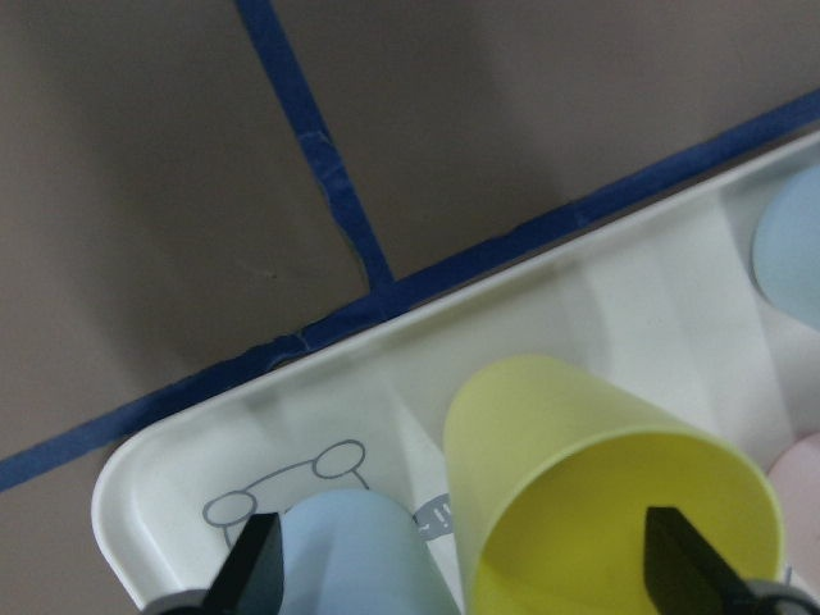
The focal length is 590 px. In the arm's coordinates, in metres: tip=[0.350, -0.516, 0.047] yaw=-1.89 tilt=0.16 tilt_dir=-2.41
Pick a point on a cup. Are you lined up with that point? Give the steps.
Cup: pixel (559, 458)
Where the gripper would land: (459, 522)
Offset right in the image ~ 0.017 m
Offset up in the image ~ 0.028 m
Image right, in the arm's axes = (cos(yaw), sin(yaw)) = (cos(-1.89), sin(-1.89)) = (-0.314, -0.949)
Image up, in the arm's axes = (-sin(yaw), cos(yaw)) = (0.949, -0.314)
Move = offset right * image right + offset up * image up = 0.017 * (-0.314, -0.949) + 0.028 * (0.949, -0.314) = (0.021, -0.025) m
Goal = tip + move = (0.350, -0.516) + (0.021, -0.025) = (0.371, -0.541) m
Distance to move = sqrt(0.021**2 + (-0.025)**2) = 0.033 m
Lined up (within 0.02 m)? 0.033 >= 0.02, so no
